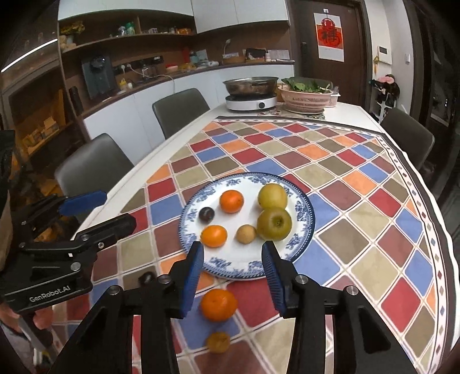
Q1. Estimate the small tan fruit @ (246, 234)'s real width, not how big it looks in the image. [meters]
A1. 0.029

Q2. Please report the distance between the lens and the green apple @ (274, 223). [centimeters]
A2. 22.0

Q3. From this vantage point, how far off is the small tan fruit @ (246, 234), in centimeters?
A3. 23.6

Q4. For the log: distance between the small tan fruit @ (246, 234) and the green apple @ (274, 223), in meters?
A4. 0.041

